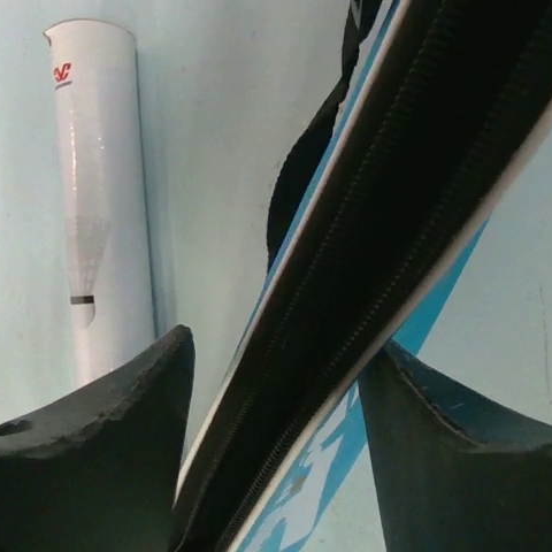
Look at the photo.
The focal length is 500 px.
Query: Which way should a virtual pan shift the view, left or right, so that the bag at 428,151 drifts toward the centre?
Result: Right.
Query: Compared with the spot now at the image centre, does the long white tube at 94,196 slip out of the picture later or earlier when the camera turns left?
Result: Later.
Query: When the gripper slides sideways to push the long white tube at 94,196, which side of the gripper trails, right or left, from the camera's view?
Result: Right.
